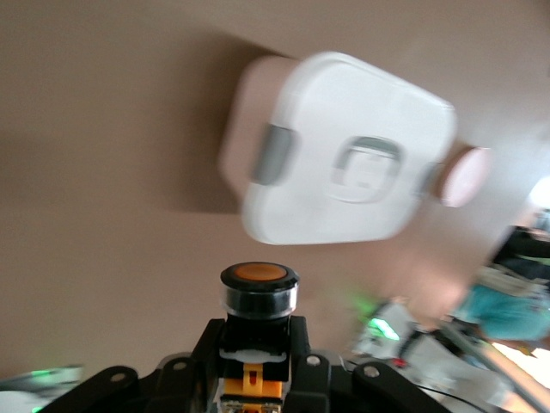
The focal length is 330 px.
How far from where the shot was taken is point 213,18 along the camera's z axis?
1.303 ft

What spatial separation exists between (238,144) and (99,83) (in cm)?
17.0

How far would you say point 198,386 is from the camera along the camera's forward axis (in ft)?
0.371

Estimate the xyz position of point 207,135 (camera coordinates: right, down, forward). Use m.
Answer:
(-0.099, -0.105, 0.468)

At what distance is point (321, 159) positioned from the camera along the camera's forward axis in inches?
15.48

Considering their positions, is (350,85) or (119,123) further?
(119,123)

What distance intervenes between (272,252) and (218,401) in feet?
1.725

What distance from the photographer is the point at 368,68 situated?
0.362 m

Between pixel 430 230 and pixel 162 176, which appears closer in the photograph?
pixel 162 176

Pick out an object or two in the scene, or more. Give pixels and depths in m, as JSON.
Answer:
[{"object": "pink plate", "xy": [464, 177], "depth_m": 0.936}, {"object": "switch", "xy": [258, 297], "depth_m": 0.134}, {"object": "box", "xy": [344, 172], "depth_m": 0.427}]

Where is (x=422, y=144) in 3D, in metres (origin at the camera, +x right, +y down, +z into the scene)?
(0.214, -0.096, 0.490)

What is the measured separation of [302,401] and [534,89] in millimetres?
1174

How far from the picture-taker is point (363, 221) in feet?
1.677

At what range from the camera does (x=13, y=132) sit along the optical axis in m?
0.348

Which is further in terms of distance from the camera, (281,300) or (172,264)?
(172,264)

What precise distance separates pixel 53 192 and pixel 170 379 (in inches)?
14.91

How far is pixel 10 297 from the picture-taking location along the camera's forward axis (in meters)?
0.431

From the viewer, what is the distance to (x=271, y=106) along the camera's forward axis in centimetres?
34.3
